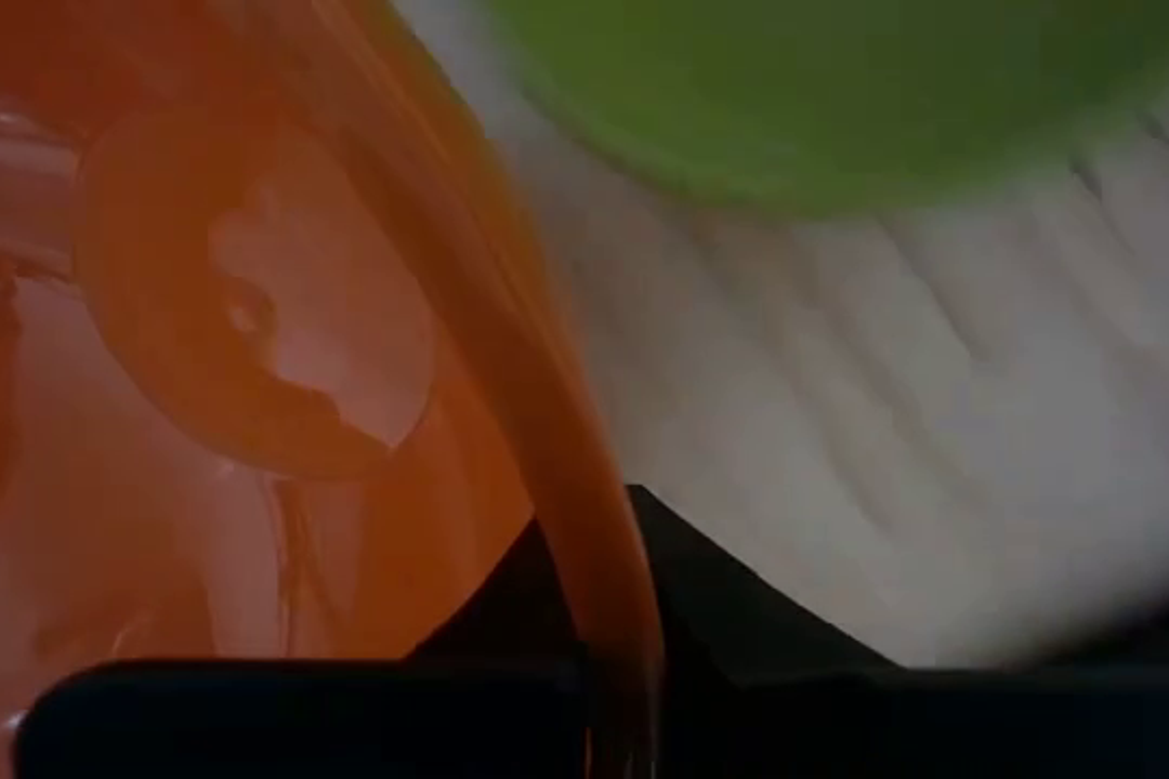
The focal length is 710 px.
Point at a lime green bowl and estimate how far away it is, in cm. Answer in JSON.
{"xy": [815, 107], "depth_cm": 22.2}
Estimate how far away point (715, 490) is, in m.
0.253
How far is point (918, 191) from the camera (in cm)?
21.9
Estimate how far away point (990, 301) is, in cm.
22.0
